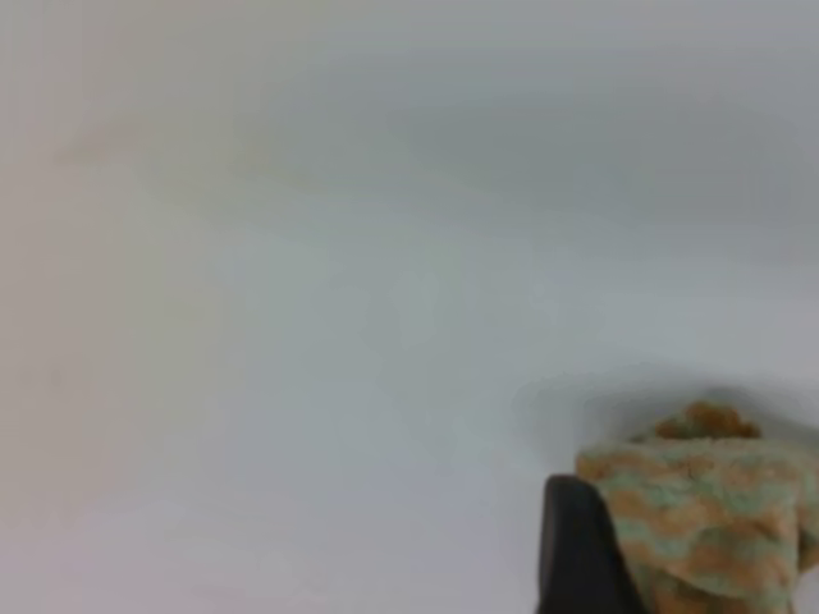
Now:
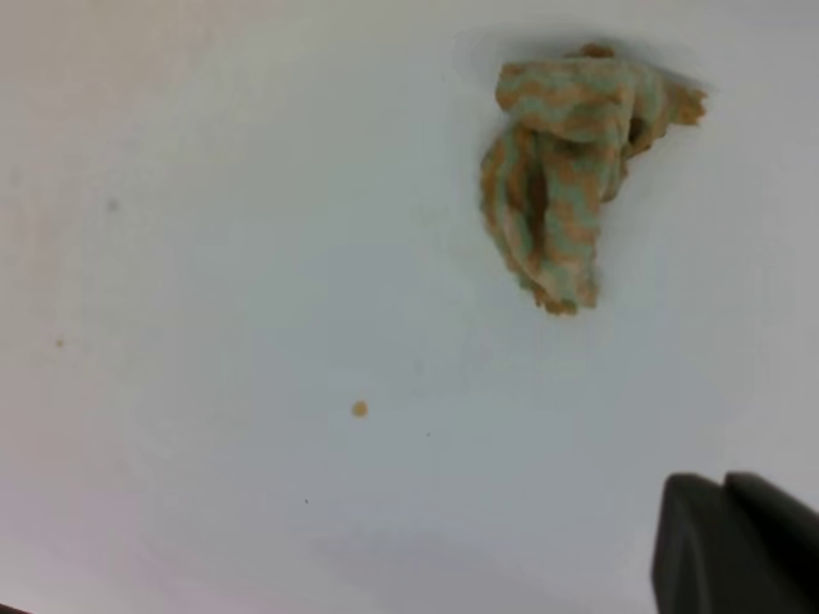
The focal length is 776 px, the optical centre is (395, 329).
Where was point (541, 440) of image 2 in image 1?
out of view
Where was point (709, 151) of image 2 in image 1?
out of view
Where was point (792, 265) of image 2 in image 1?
out of view
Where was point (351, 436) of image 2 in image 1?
out of view
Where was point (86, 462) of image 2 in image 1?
out of view
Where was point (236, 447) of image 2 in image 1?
out of view
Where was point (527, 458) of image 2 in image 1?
out of view
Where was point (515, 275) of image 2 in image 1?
out of view
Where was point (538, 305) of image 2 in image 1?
out of view
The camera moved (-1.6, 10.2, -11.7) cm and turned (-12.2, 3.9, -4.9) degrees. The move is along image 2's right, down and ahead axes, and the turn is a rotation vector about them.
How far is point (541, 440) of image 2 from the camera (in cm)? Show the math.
In image 1: out of view, so can't triangulate
Depth: about 39.3 cm
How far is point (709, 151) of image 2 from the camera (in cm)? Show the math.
In image 1: out of view, so can't triangulate
Depth: about 39.8 cm
